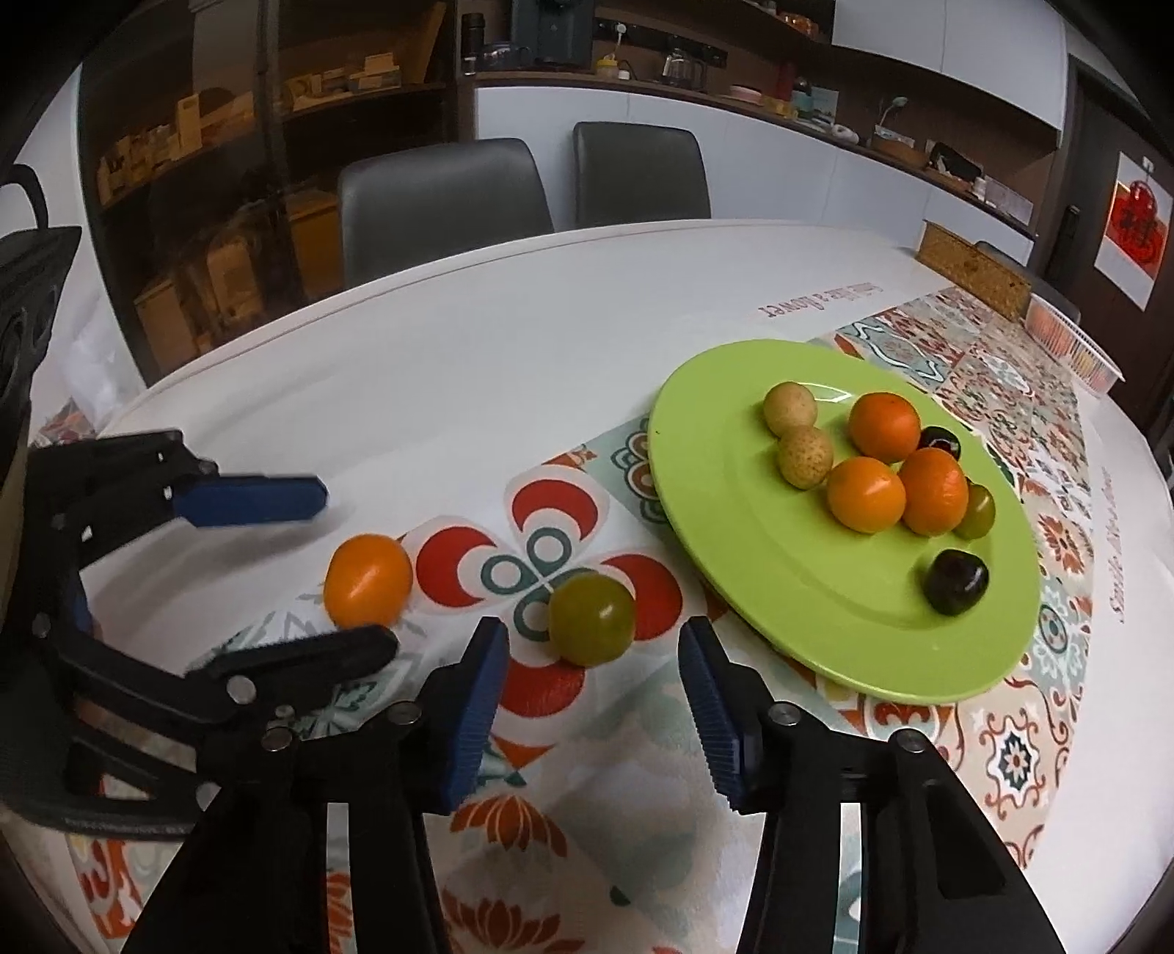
If the image were rotated 90 degrees counterclockwise, would the green fruit near [593, 610] be above or below the small orange fruit near [866, 494]?
=> Below.
To shift a digital zoom from framing the small orange fruit near [866, 494] to framing the green fruit near [593, 610], which horizontal direction must the view pan in the image, left or right?
=> Left.
